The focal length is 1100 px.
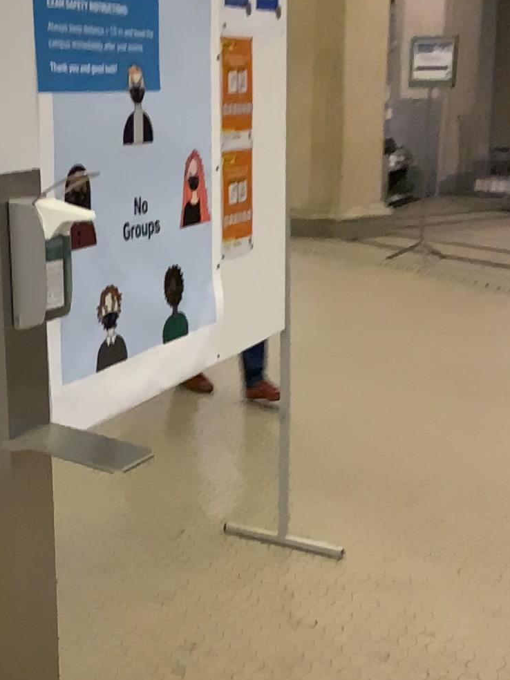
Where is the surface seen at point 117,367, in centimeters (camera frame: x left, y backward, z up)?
(32, -260, -7)

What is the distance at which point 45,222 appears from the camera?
6.65ft

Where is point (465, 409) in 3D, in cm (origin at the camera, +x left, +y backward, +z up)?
(-95, -508, -31)

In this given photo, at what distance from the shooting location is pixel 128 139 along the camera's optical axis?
253cm

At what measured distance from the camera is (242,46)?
9.97ft

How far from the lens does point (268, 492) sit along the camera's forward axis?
4.08m

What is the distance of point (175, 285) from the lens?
111 inches

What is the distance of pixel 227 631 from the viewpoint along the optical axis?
121 inches

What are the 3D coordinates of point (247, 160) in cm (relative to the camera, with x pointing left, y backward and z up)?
(2, -315, 51)

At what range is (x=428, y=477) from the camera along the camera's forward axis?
14.1 ft

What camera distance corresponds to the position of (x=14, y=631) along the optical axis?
2.23 meters

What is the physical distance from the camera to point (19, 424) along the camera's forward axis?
6.94ft
